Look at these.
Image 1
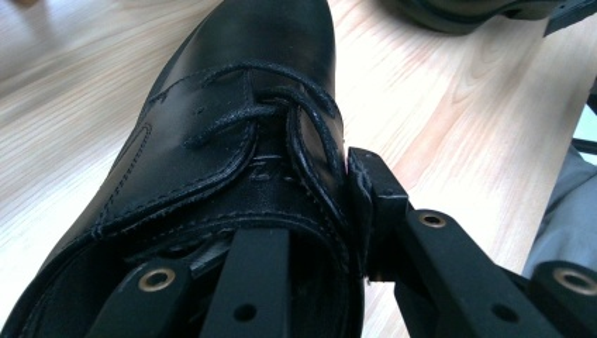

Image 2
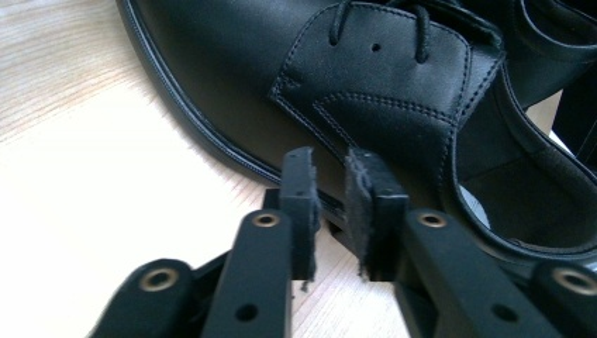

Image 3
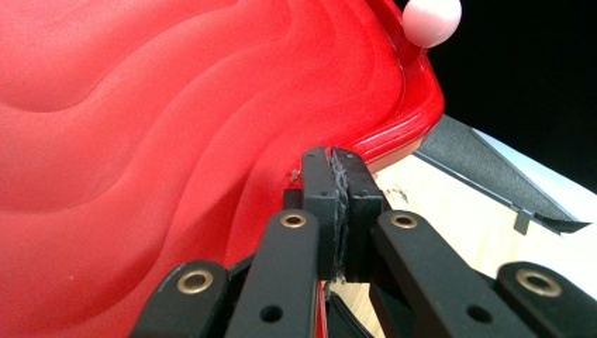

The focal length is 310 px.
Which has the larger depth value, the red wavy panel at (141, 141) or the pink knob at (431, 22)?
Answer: pink knob
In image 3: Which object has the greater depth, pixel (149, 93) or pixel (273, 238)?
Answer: pixel (149, 93)
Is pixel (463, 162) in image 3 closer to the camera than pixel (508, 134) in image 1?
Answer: No.
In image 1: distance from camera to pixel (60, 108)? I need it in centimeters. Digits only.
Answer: 17.4
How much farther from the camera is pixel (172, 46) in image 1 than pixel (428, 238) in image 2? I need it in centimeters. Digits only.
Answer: 14.0
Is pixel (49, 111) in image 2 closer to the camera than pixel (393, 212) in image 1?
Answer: No.
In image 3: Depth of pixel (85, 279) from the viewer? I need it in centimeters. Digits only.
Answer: 8.2
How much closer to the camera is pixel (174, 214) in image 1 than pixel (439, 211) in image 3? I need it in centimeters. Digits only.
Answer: 44.3
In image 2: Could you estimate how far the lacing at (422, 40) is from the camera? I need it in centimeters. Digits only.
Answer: 11.2
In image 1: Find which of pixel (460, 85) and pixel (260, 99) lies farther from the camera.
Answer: pixel (460, 85)
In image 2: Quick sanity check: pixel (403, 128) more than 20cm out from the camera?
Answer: No.
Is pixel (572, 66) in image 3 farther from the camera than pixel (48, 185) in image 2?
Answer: Yes.
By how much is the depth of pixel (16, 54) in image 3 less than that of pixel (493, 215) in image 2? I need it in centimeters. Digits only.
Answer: 9.0
